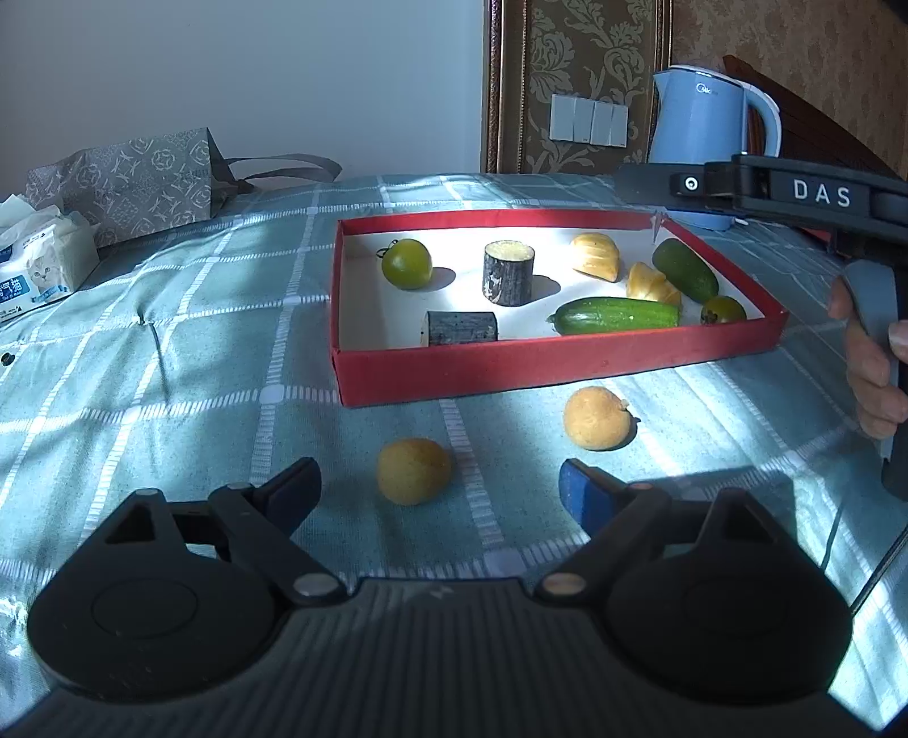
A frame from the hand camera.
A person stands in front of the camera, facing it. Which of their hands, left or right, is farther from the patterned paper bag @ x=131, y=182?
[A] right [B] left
[B] left
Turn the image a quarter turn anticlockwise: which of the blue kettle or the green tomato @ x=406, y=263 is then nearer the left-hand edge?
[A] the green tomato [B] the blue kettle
[B] the blue kettle
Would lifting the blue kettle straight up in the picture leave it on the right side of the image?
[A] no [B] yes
[B] yes
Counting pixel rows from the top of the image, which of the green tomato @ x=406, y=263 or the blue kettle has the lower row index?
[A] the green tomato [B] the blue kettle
[B] the blue kettle
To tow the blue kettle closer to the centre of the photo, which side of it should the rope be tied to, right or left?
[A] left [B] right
[A] left
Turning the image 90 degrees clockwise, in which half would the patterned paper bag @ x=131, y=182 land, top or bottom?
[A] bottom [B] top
[B] top
